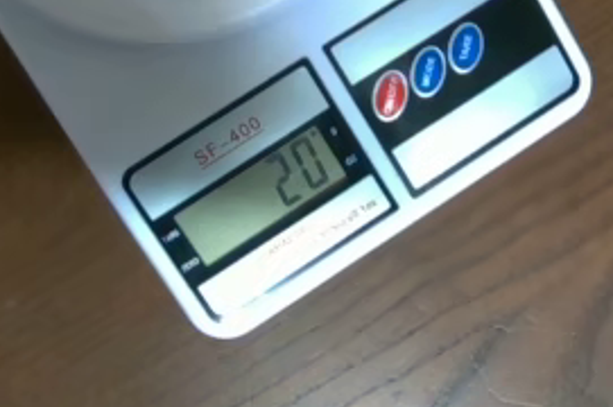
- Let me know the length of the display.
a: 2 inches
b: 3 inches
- a
